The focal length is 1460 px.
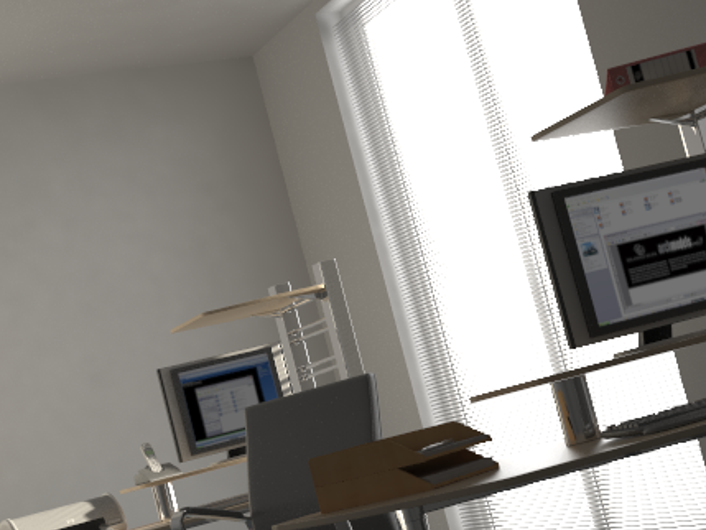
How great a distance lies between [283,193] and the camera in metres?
7.92

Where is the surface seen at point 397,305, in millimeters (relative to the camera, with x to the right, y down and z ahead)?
(220, 199, 7158)

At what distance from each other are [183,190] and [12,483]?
1.74 m

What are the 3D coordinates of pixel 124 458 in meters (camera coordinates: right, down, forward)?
(-1.12, 0.95, 7.24)

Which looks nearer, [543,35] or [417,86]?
[543,35]

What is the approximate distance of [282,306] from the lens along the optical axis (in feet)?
20.1

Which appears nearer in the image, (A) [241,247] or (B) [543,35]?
(B) [543,35]

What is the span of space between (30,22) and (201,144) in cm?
142

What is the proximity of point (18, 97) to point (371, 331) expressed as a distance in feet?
6.92

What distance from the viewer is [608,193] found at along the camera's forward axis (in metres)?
3.36

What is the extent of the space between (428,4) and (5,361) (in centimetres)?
264

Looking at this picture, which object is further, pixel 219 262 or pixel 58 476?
pixel 219 262

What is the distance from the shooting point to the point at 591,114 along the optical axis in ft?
11.2

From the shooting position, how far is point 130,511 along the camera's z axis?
719 cm

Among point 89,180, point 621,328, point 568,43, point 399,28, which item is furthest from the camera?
point 89,180

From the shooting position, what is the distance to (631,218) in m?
3.37

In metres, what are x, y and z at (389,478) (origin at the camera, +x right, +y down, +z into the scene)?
(0.07, 0.42, 2.88)

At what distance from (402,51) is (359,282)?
1.24 metres

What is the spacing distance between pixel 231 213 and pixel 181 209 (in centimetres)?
27

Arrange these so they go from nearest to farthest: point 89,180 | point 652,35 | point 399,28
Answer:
point 652,35 < point 399,28 < point 89,180

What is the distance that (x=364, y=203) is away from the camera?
7.20 m

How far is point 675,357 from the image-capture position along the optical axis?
5315 millimetres

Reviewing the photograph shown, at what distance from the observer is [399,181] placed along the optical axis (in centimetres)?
705
